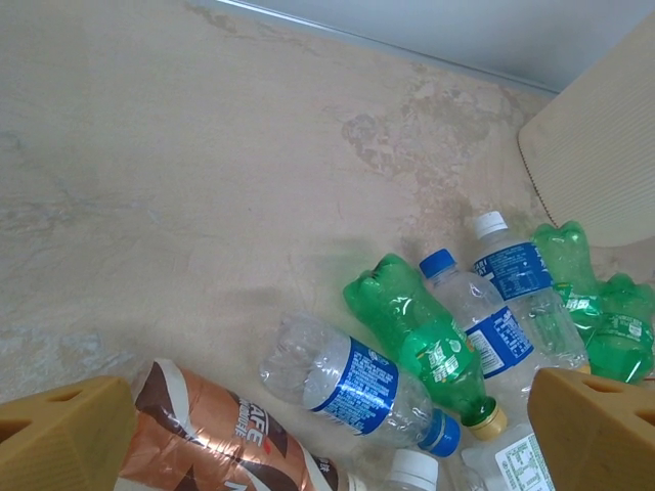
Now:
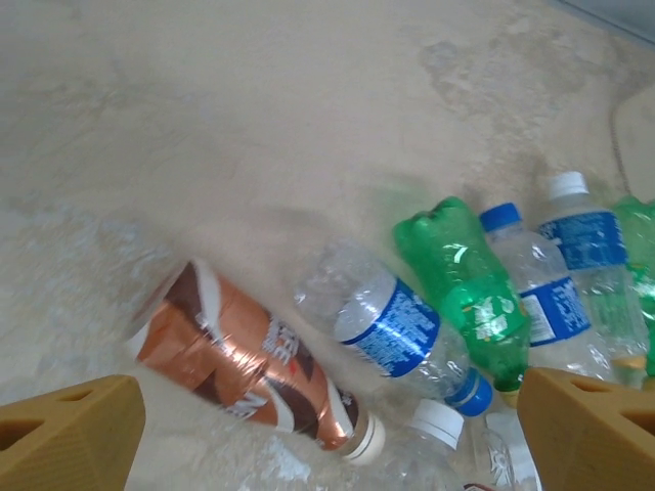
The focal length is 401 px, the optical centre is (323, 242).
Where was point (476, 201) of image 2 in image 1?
[414, 251]
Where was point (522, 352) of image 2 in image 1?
[478, 385]
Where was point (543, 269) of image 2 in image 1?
[483, 304]
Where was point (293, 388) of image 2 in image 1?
[270, 467]
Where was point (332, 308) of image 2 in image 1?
[297, 379]
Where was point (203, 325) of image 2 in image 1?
[175, 425]
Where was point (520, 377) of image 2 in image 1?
[482, 409]
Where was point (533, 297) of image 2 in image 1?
[478, 332]
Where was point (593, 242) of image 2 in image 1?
[520, 272]
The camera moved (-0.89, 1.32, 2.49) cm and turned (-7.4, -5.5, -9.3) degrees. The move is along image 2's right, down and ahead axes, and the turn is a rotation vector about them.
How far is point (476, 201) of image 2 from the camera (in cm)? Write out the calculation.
In image 1: (414, 251)
Lens distortion: small
With the camera's turn undone = (414, 251) rotated by (7.4, 5.5, 9.3) degrees = (457, 217)
Shift in x = 457 - 476 = -19 px
Pixels from centre = 457 - 323 = 134 px
Depth = (focal length * move right - pixels from centre * move ahead) / shift = (401 * (-0.89) - 134 * 2.49) / (-19) = (-356.89 - 333.66) / (-19) = -690.55 / (-19) = 36.3 cm
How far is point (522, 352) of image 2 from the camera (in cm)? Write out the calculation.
In image 1: (478, 385)
Lens distortion: small
With the camera's turn undone = (478, 385) rotated by (7.4, 5.5, 9.3) degrees = (495, 359)
Shift in x = 495 - 522 = -27 px
Pixels from centre = 495 - 323 = 172 px
Depth = (focal length * move right - pixels from centre * move ahead) / shift = (401 * (-0.89) - 172 * 2.49) / (-27) = (-356.89 - 428.28) / (-27) = -785.17 / (-27) = 29.1 cm
